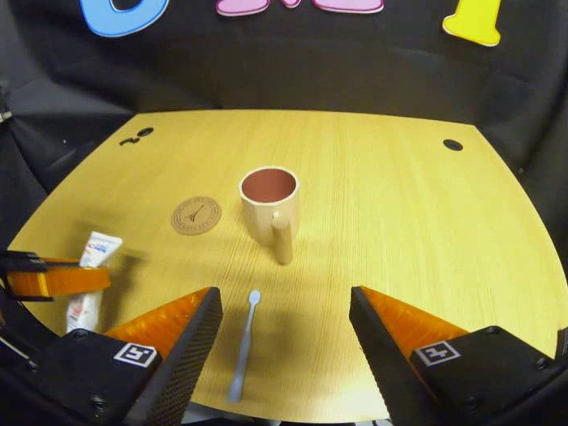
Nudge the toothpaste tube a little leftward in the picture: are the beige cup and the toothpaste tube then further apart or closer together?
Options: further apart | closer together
further apart
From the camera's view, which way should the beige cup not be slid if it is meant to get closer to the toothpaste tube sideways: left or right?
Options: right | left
right
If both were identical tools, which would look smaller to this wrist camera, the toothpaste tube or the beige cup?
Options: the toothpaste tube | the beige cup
the beige cup
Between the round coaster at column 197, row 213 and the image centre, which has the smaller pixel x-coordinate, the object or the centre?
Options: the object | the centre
the object
